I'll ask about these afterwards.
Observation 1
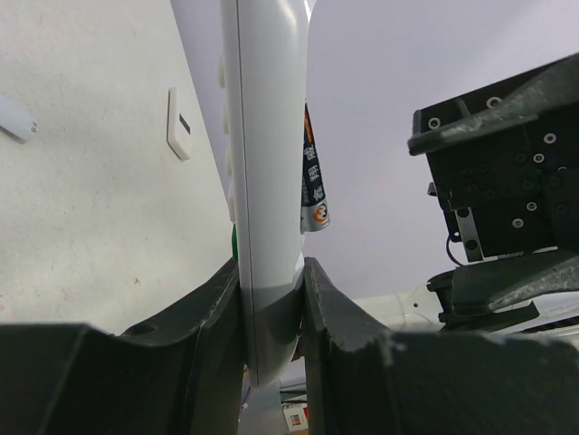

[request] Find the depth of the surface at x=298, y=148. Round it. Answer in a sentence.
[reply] From the viewpoint of this photo, the surface at x=298, y=148 is 4 in away.
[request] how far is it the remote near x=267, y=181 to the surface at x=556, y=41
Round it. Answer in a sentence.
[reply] The remote near x=267, y=181 and the surface at x=556, y=41 are 36 in apart.
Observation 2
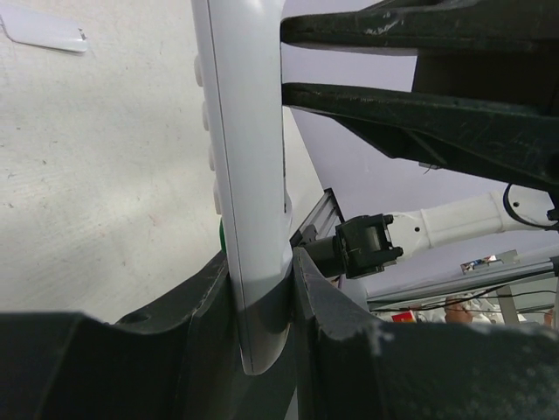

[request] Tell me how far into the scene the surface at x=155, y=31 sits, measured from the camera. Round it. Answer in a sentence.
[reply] Seen from the camera, the surface at x=155, y=31 lies at a depth of 15 in.
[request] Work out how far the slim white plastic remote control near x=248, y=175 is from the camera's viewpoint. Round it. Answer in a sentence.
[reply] Seen from the camera, the slim white plastic remote control near x=248, y=175 lies at a depth of 3 in.
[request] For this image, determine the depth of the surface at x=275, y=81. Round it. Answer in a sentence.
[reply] Along the camera's viewing axis, the surface at x=275, y=81 is 3 in out.
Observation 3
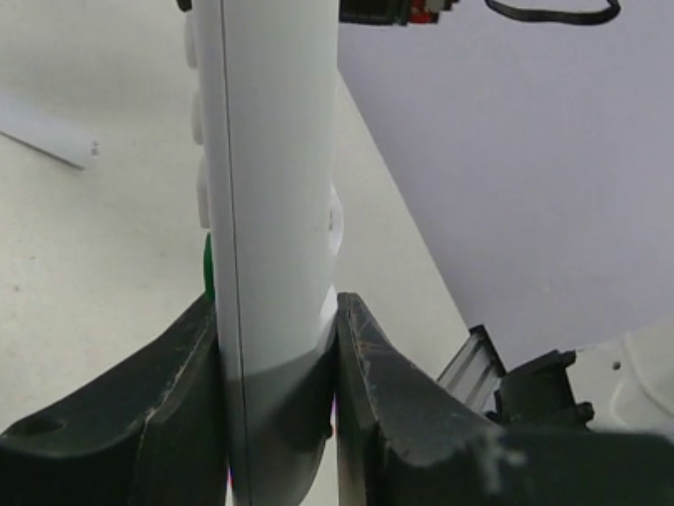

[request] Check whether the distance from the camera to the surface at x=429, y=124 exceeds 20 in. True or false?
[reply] True.
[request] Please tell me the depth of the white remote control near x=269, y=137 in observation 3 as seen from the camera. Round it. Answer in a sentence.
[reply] The camera sees the white remote control near x=269, y=137 in observation 3 at a depth of 3 in.
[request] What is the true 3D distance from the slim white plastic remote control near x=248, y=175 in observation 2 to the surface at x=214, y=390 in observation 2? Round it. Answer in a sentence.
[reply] A string stretched from the slim white plastic remote control near x=248, y=175 in observation 2 to the surface at x=214, y=390 in observation 2 would measure 2 in.
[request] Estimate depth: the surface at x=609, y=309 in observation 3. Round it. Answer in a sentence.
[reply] The surface at x=609, y=309 in observation 3 lies at roughly 31 in from the camera.
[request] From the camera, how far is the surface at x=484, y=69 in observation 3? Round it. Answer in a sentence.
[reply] The camera's distance to the surface at x=484, y=69 in observation 3 comes out to 31 in.
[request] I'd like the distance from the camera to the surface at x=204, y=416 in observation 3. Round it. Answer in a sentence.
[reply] In camera coordinates, the surface at x=204, y=416 in observation 3 has a depth of 4 in.
